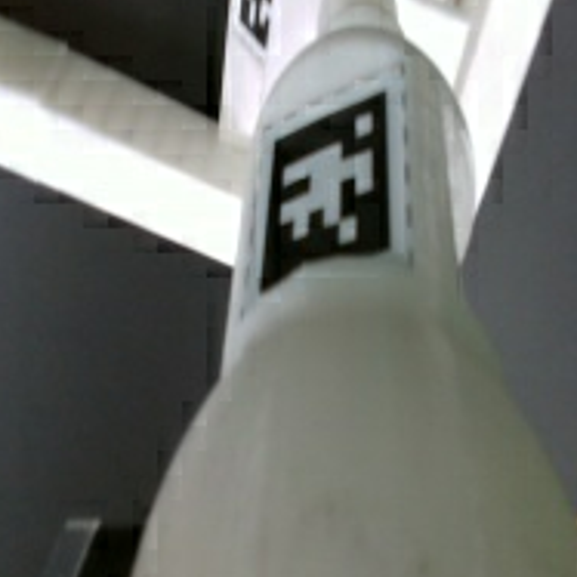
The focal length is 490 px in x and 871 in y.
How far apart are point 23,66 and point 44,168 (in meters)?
0.024

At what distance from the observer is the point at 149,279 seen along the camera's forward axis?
25.2cm

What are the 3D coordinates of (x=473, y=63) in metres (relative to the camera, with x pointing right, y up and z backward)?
(0.069, 0.047, -0.179)

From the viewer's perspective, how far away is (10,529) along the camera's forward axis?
0.322 m

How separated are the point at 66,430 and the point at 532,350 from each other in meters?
0.265

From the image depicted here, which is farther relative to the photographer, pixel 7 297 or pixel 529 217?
pixel 7 297

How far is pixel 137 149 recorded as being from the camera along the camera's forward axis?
0.198 meters

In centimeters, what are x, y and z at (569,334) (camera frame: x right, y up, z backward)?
(15.1, -1.4, -25.7)

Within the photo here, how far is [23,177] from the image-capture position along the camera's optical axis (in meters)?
0.234

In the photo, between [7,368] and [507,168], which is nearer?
[507,168]

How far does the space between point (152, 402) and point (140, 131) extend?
10.7cm

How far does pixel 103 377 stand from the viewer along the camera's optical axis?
27.5cm

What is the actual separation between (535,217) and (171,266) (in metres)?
0.180

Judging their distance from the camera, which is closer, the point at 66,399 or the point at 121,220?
the point at 121,220

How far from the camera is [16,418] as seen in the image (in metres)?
0.288

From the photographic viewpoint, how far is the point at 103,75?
0.205 meters

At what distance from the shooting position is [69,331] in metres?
0.265

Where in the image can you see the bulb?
[347, 328]
